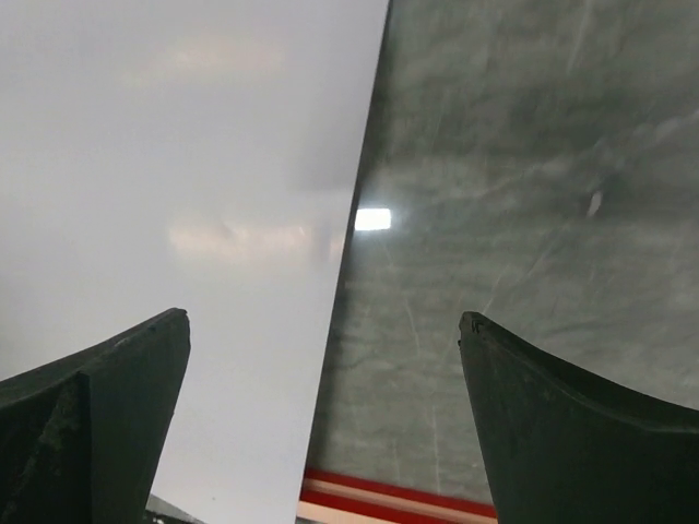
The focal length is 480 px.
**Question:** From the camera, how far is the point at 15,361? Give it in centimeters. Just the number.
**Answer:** 33.0

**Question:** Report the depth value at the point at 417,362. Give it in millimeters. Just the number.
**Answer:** 231

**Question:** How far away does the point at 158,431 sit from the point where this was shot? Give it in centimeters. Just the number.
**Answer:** 12.3

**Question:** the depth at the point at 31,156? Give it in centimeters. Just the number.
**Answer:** 23.9

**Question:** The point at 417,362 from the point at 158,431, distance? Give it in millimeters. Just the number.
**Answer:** 136

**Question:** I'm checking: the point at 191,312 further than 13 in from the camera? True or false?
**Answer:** false

